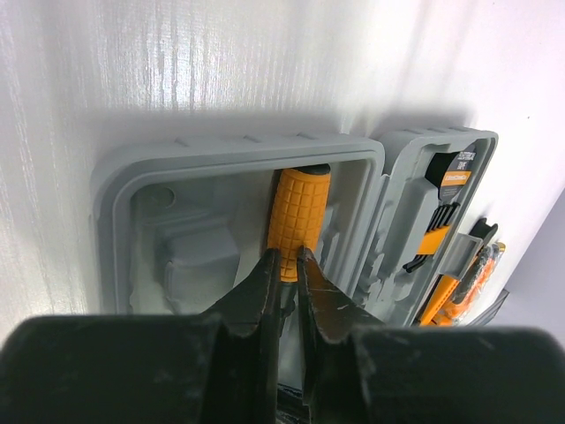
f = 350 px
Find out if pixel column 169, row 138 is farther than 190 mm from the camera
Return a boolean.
False

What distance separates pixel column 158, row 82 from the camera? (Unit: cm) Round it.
10

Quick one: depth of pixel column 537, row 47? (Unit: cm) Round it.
25

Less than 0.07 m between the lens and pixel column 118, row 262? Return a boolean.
False

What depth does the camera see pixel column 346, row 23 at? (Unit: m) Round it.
0.14

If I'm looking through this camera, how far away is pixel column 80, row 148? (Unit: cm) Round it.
10

